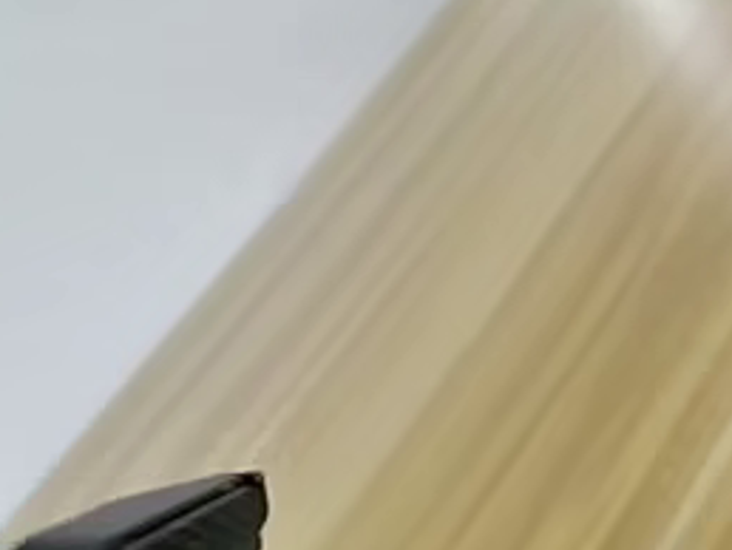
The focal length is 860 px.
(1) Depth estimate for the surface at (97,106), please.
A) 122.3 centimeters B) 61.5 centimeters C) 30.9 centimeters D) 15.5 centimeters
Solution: B
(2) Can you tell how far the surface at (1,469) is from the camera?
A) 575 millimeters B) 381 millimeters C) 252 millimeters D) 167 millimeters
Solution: A
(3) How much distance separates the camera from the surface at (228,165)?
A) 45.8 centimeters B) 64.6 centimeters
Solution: B
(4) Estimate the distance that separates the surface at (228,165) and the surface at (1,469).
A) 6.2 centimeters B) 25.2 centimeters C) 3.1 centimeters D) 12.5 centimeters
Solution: B
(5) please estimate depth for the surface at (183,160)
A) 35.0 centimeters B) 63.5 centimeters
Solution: B
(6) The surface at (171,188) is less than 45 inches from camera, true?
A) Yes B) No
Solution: A
